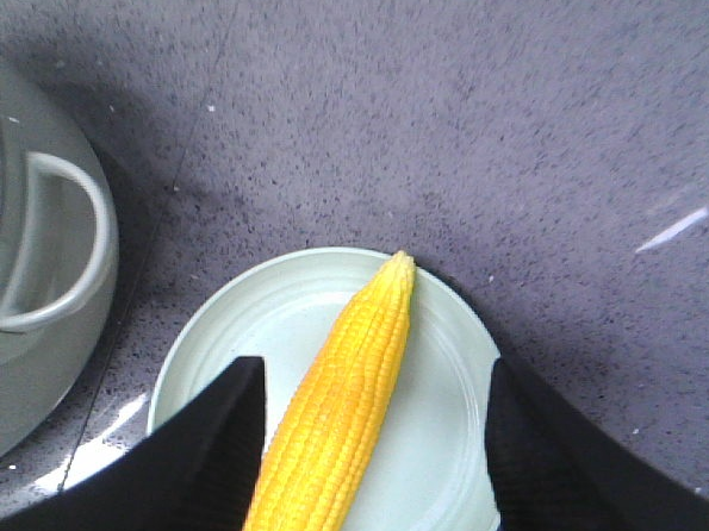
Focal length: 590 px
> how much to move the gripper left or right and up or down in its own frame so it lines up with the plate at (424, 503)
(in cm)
right: 2.6, down: 17.7
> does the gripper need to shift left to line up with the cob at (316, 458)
Yes.
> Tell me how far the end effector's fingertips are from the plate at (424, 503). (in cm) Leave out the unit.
23.7
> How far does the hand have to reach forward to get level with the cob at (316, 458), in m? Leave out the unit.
0.135
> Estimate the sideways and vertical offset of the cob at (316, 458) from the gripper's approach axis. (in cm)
left: 3.0, down: 12.9
